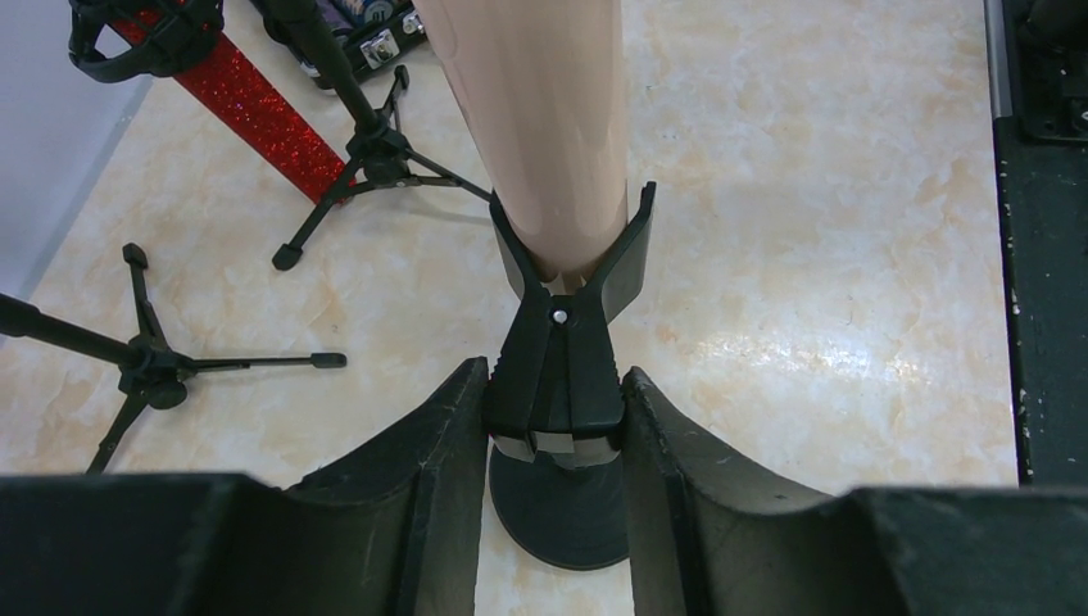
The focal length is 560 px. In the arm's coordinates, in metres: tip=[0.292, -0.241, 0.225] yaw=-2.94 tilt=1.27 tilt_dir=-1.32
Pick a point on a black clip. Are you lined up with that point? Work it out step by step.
Black clip: pixel (553, 401)
Where the gripper would land if it went straight down: (553, 380)
Error right in the image: about 0.003 m
Error up in the image: about -0.010 m
Image right, in the arm's axes = (cos(yaw), sin(yaw)) = (cos(-2.94), sin(-2.94)) = (-0.980, -0.200)
Image up, in the arm's axes = (-sin(yaw), cos(yaw)) = (0.200, -0.980)
Move = error right * image right + error up * image up = 0.003 * (-0.980, -0.200) + (-0.010) * (0.200, -0.980) = (-0.005, 0.009) m
Goal = tip + move = (0.292, -0.241) + (-0.005, 0.009) = (0.287, -0.232) m
Length of the move = sqrt((-0.005)^2 + 0.009^2) = 0.010 m
Lined up (within 0.02 m)? 0.010 < 0.02, so yes
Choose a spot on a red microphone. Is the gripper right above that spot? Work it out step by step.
Red microphone: pixel (182, 50)
Where the gripper would land if it went straight down: (553, 380)
Error right in the image: about -0.198 m
Error up in the image: about 0.190 m
Image right, in the arm's axes = (cos(yaw), sin(yaw)) = (cos(-2.94), sin(-2.94)) = (-0.980, -0.200)
Image up, in the arm's axes = (-sin(yaw), cos(yaw)) = (0.200, -0.980)
Move = error right * image right + error up * image up = -0.198 * (-0.980, -0.200) + 0.190 * (0.200, -0.980) = (0.232, -0.147) m
Goal = tip + move = (0.292, -0.241) + (0.232, -0.147) = (0.524, -0.388) m
Length of the move = sqrt(0.232^2 + (-0.147)^2) = 0.275 m
Lined up (within 0.02 m)? 0.275 >= 0.02, so no
